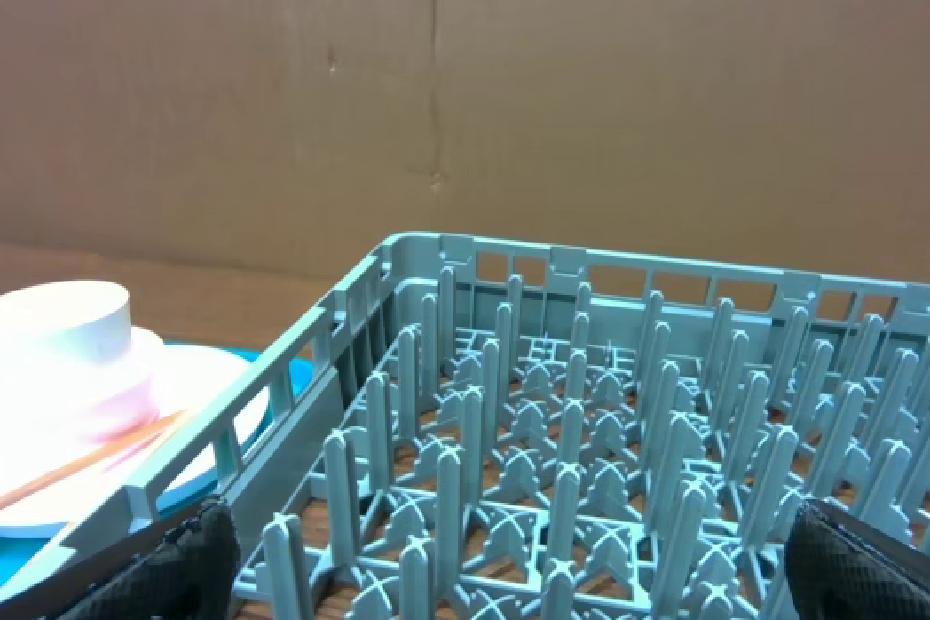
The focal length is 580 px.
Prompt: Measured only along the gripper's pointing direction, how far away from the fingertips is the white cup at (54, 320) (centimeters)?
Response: 22.5

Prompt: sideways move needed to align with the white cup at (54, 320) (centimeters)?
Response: 26.5 to the left

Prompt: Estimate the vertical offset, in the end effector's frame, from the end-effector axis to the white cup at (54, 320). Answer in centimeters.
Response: 6.7 down

